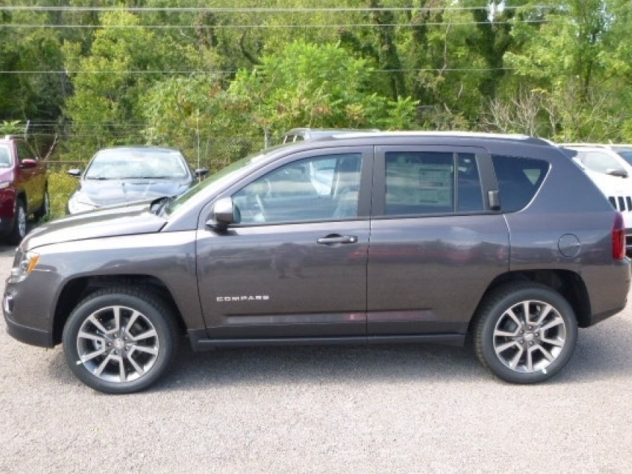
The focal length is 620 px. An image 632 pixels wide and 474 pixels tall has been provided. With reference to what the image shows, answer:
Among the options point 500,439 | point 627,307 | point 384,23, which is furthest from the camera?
point 384,23

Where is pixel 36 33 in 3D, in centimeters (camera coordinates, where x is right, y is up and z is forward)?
(-1785, 1300, 4000)

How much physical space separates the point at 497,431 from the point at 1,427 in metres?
3.10

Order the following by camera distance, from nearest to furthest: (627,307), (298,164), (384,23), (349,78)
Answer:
(298,164), (627,307), (349,78), (384,23)

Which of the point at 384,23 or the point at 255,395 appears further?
the point at 384,23

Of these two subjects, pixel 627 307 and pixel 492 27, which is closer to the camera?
pixel 627 307

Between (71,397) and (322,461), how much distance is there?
192 cm

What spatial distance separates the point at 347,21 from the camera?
37881mm

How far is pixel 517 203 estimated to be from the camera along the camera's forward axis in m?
4.58

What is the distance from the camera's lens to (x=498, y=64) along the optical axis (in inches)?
1515

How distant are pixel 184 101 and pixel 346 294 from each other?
14.0 meters

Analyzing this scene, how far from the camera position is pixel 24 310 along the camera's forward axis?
4.42 m

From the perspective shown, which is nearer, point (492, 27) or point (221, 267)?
point (221, 267)

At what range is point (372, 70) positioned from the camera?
34.9 meters

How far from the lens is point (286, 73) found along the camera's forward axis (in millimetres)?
24792

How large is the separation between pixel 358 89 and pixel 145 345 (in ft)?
86.4

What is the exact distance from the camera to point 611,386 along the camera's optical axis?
4.60m

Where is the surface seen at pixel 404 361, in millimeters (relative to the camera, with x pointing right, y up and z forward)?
(716, -1009, 5045)

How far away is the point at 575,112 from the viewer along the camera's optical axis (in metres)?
20.1

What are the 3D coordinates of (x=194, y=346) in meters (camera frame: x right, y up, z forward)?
(-0.87, -0.78, 4.48)

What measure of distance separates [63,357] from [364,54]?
117 ft

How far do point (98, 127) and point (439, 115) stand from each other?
59.8 feet

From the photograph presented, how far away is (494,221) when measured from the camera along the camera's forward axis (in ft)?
14.8
